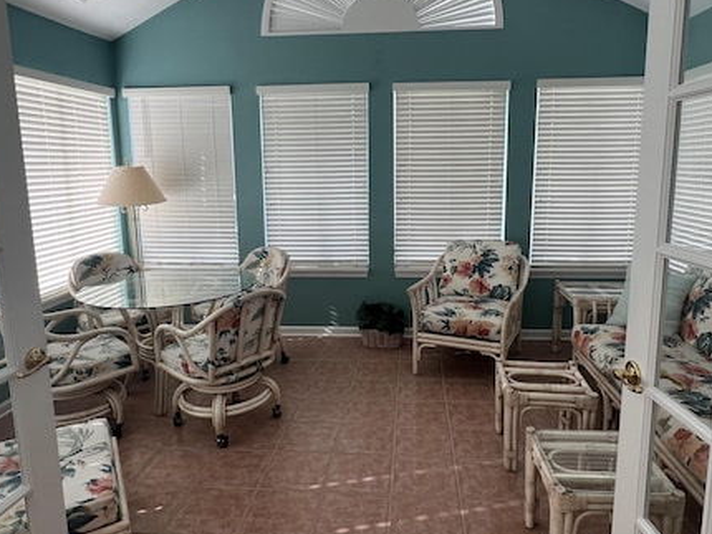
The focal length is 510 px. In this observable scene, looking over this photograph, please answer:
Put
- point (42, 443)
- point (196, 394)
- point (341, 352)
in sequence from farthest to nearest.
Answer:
point (341, 352), point (196, 394), point (42, 443)

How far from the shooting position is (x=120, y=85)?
431 cm

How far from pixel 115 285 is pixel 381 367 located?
195 centimetres

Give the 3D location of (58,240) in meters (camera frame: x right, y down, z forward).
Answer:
(-2.17, -0.20, 3.79)

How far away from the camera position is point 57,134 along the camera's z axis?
3725 mm

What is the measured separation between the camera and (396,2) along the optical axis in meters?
3.85

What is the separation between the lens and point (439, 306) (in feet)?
12.3

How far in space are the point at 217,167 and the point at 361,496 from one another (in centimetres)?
299

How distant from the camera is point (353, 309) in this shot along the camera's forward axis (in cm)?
446

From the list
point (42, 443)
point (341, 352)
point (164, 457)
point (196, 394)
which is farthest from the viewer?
point (341, 352)

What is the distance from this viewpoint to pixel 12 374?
1343 mm

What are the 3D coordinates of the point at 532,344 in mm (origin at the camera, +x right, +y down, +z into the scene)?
(1485, 645, 4225)

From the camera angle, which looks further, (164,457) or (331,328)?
(331,328)

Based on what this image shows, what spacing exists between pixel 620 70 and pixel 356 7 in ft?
7.00

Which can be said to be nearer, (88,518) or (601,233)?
(88,518)

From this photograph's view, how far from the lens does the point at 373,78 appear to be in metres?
4.04

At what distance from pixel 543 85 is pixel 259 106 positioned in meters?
2.31

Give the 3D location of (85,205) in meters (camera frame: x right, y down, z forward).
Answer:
(-2.13, -0.49, 4.06)

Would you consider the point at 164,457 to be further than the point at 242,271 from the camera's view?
No

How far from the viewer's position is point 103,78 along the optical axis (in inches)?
165

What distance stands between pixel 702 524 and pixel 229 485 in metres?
2.01

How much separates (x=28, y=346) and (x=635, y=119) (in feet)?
13.8

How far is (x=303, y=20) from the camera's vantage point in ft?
13.2
